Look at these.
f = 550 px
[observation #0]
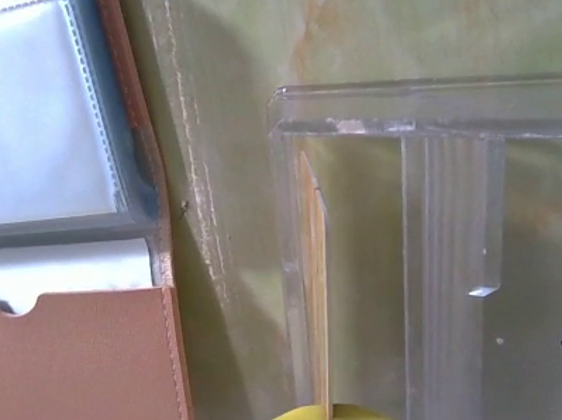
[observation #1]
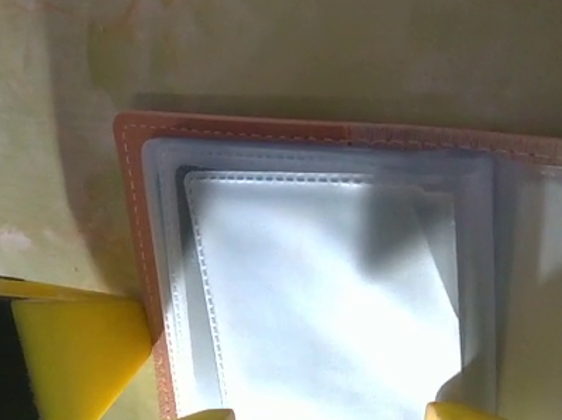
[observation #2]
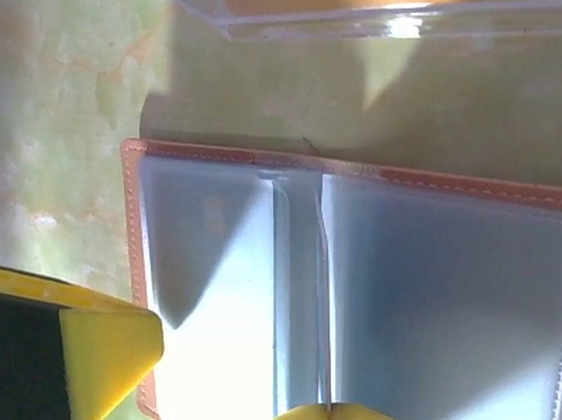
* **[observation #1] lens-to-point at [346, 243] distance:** 10.2 centimetres.
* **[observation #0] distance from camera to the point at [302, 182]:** 13.4 centimetres.
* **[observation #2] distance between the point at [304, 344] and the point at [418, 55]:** 8.0 centimetres.
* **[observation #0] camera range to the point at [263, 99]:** 13.3 centimetres.
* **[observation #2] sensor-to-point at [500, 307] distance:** 11.2 centimetres.
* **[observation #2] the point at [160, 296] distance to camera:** 18.5 centimetres.
